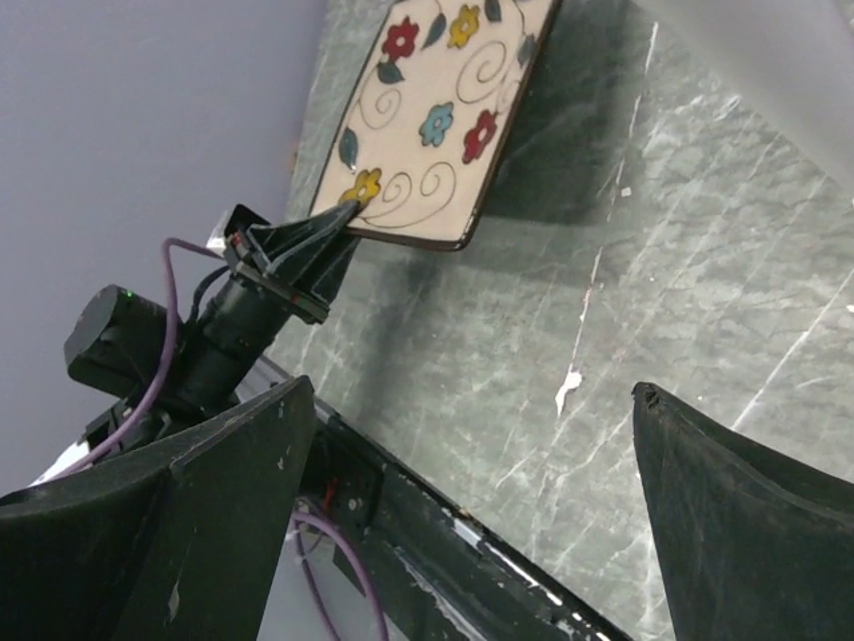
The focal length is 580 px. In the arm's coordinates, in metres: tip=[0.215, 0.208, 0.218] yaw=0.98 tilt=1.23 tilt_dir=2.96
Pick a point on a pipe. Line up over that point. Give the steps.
Pipe: at (778, 46)
Where the gripper would land: (790, 405)
Gap right in the image ≈ 0.078 m (measured in the arm's xy plane; from this camera angle, the point appears left of the landing spot)
Gap up in the image ≈ 0.063 m
Image right, in the arm's axes = (cos(yaw), sin(yaw)) = (cos(0.98), sin(0.98)) = (0.557, 0.830)
Image up, in the arm's axes = (-sin(yaw), cos(yaw)) = (-0.830, 0.557)
Move = gap right * image right + gap up * image up = 0.078 * (0.557, 0.830) + 0.063 * (-0.830, 0.557) = (-0.009, 0.100) m
Target = tip + move = (0.215, 0.208) + (-0.009, 0.100) = (0.206, 0.308) m
Distance to move = sqrt((-0.009)^2 + 0.100^2) = 0.100 m
Already lined up (within 0.02 m)? 0.100 >= 0.02, so no
